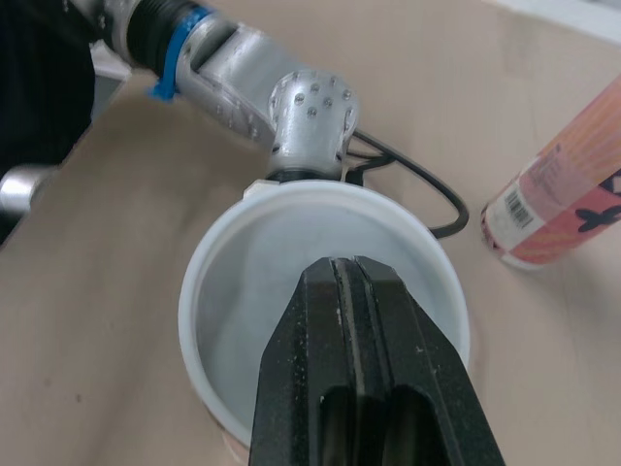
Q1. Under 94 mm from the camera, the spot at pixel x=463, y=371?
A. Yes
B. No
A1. A

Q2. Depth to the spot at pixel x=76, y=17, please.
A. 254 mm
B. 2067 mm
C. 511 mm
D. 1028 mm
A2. A

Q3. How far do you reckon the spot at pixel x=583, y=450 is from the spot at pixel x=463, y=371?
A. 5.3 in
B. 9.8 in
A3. B

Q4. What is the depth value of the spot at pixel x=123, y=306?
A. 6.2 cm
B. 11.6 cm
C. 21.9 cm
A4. C

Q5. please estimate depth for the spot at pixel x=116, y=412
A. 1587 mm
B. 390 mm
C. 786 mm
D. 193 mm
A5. D

